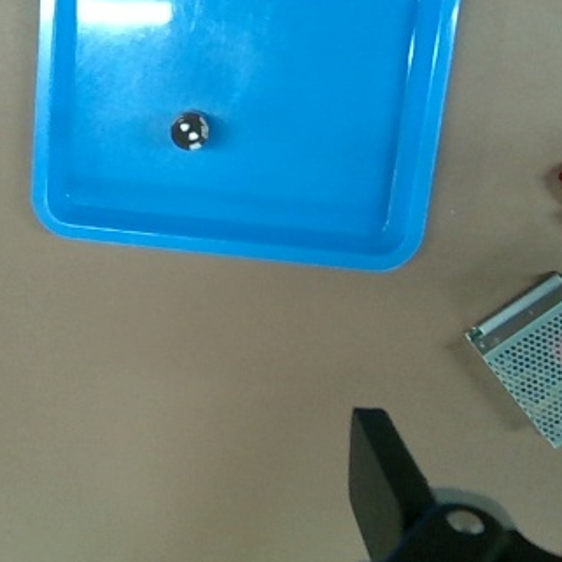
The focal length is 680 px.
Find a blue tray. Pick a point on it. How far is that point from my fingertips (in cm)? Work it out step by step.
Where the fingertips would meet: pixel (150, 446), depth ≈ 16.4 cm
Blue tray: pixel (305, 42), depth ≈ 57.2 cm
Ahead = object depth - fingertip depth = 57.2 - 16.4 = 40.8 cm
Right of the fingertips ≈ 10.5 cm
Down from the fingertips ≈ -18.6 cm
Straight-line distance = sqrt(ahead^2 + right^2 + down^2) = sqrt(40.8^2 + 10.5^2 + (-18.6)^2) = 46.1 cm
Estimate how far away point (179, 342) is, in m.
0.628
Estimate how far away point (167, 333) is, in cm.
62.7
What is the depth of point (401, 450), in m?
0.131
